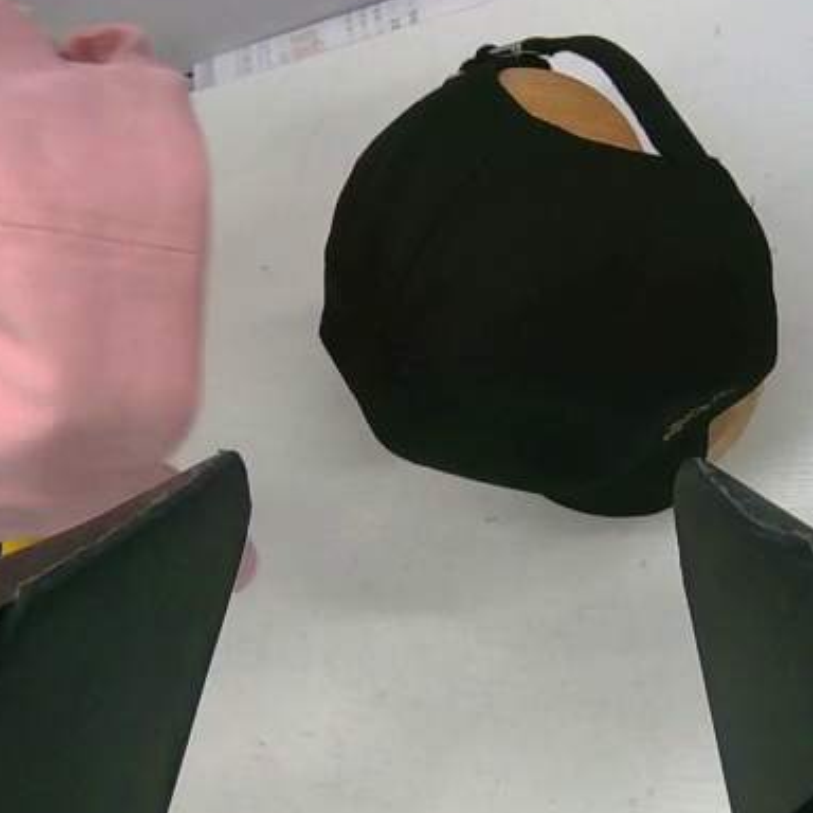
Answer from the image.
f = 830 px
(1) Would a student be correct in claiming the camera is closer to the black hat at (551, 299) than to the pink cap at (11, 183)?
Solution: no
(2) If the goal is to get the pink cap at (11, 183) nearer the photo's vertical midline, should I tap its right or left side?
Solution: left
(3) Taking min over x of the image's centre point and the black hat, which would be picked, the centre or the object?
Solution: the centre
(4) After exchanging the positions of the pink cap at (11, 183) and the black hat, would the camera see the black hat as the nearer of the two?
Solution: yes
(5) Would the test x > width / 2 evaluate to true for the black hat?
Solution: yes
